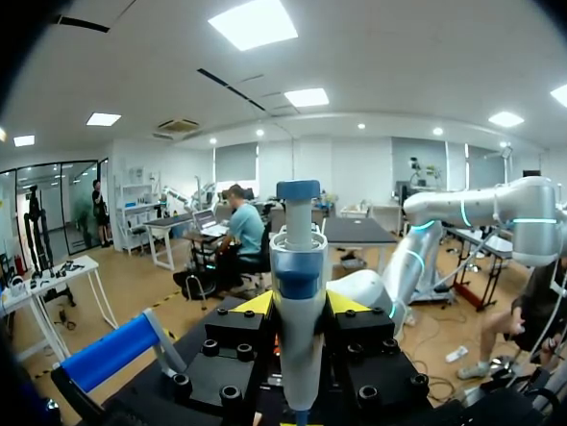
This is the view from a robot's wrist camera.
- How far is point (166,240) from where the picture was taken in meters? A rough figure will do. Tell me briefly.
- 2.8 meters.
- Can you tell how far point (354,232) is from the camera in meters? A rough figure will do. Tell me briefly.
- Somewhere near 2.0 meters.
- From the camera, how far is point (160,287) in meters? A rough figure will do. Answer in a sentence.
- It's 2.3 meters away.
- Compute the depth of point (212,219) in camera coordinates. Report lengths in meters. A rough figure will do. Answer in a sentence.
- That's 2.5 meters.
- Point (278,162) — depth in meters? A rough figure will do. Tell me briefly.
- Estimated at 5.4 meters.
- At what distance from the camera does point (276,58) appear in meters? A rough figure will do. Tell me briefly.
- 1.7 meters or so.
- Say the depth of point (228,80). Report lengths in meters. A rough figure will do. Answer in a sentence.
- I'd estimate 2.1 meters.
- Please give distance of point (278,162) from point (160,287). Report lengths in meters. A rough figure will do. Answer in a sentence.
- The distance is about 4.2 meters.
